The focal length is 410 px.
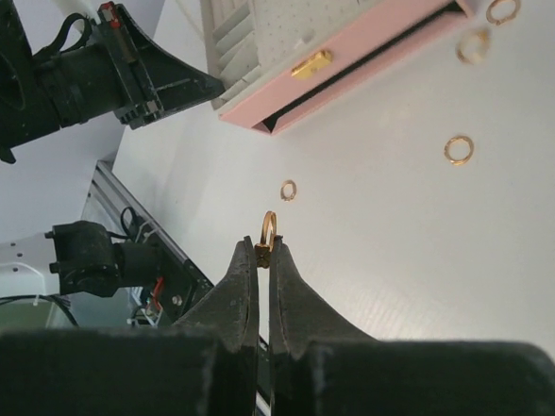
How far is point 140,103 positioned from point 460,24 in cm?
26.9

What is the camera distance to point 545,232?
27.3 centimetres

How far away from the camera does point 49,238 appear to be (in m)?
0.485

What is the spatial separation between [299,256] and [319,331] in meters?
0.346

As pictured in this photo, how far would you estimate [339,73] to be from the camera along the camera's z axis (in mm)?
391

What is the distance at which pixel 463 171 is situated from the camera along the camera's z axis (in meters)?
0.313

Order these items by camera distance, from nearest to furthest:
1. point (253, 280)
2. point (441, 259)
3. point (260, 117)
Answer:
point (253, 280)
point (441, 259)
point (260, 117)

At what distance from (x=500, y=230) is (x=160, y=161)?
487mm

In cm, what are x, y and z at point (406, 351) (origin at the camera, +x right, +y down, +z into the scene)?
(1.0, 1.1, 3.3)

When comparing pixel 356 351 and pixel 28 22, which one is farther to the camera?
pixel 28 22

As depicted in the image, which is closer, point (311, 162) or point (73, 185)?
point (311, 162)

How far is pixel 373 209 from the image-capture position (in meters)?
0.364

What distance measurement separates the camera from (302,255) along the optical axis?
0.416 m

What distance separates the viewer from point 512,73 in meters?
0.296

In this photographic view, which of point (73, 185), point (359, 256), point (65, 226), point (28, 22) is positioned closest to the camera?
point (359, 256)

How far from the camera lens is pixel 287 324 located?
0.253 feet

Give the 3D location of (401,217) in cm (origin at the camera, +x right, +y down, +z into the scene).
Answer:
(10.4, 0.8, 34.6)

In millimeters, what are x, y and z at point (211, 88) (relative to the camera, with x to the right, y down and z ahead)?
(-65, -118, 400)

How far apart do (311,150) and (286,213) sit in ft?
0.237

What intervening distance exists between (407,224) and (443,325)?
0.083m

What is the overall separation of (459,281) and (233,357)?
0.305 metres

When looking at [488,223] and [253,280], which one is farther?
[488,223]

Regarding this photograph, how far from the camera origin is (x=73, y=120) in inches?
13.01
